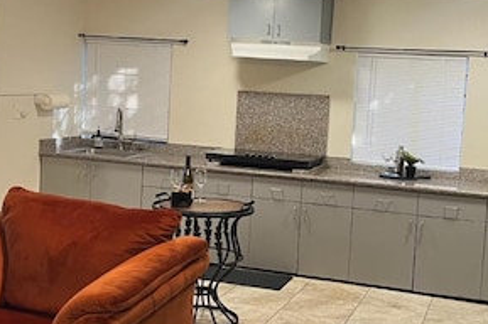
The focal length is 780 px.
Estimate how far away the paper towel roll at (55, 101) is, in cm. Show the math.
Opposite edges: (34, 102), (71, 102)
Real size ≈ 31.2 cm
Size in the image = 71 - 34 = 37 px
Distance from the camera = focal length · real size / size in the image = 780 · 31.2 / 37 = 657.7 cm
